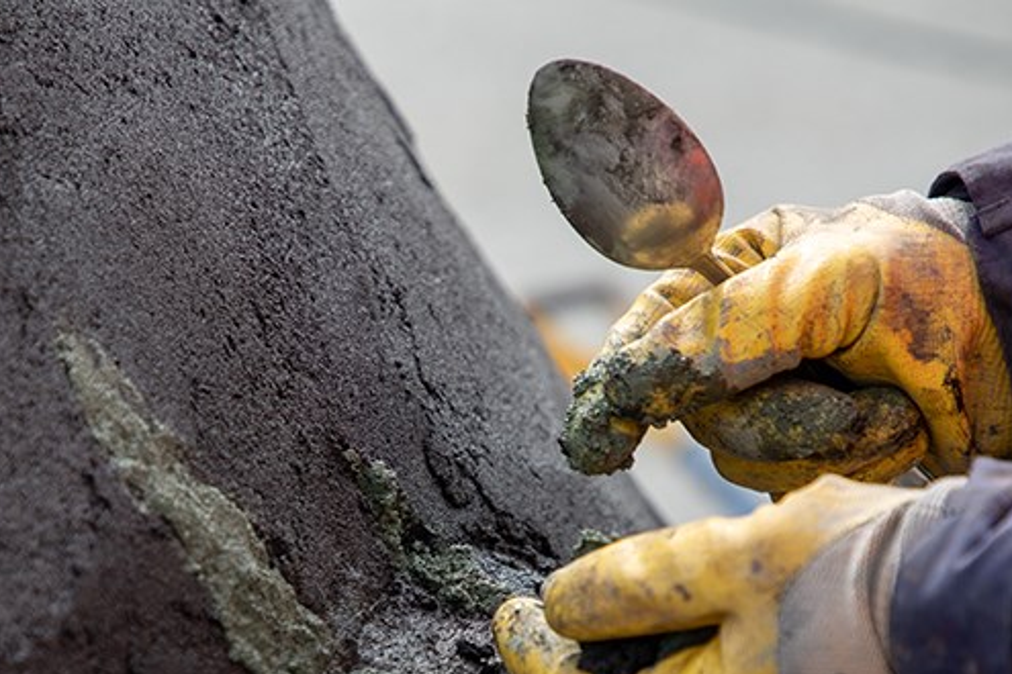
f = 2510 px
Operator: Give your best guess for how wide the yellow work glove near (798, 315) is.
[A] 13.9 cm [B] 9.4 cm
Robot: B
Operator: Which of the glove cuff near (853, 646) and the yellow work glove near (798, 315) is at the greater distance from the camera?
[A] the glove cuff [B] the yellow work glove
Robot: B
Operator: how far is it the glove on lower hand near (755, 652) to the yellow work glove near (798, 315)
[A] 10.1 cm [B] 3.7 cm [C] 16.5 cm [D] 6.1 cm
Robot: C
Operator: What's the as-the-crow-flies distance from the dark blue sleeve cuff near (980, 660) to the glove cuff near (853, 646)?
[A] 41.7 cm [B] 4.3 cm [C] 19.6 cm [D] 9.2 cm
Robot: B
